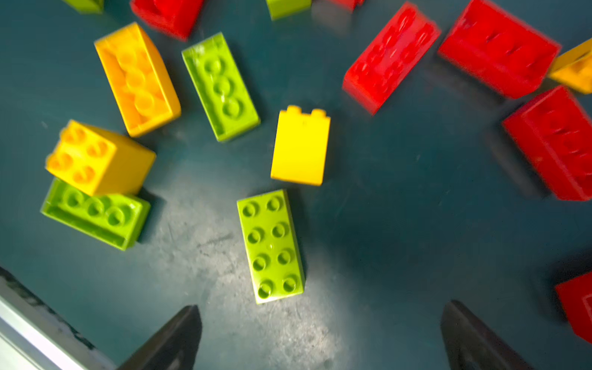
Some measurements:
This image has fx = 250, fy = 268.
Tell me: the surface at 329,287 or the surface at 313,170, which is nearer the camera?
The surface at 313,170.
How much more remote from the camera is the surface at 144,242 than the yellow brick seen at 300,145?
4cm.
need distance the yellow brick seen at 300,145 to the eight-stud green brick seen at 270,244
6cm.
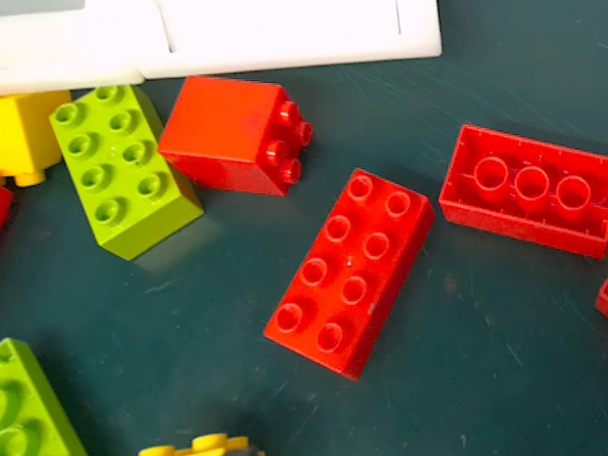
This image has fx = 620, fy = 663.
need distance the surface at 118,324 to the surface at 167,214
4cm.
